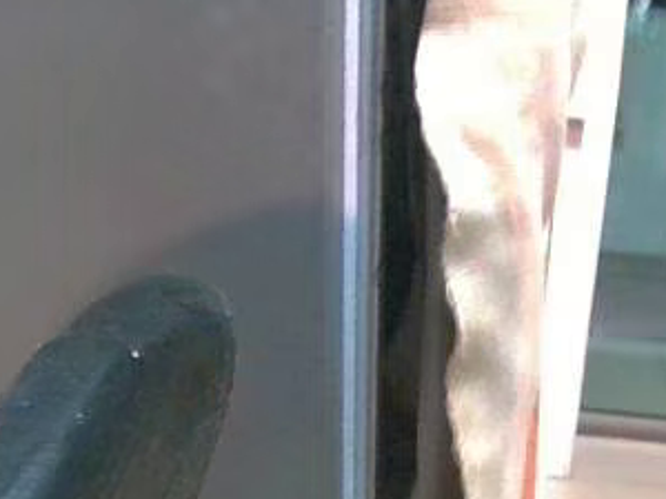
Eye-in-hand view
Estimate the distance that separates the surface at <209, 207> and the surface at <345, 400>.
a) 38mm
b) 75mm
b
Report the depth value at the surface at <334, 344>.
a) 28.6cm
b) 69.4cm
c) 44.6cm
a
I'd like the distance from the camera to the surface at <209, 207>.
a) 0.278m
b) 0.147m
a
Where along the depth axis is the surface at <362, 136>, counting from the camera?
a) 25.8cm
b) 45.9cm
a
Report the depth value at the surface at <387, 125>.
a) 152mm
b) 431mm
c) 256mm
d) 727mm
c
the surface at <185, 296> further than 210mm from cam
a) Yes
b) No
b
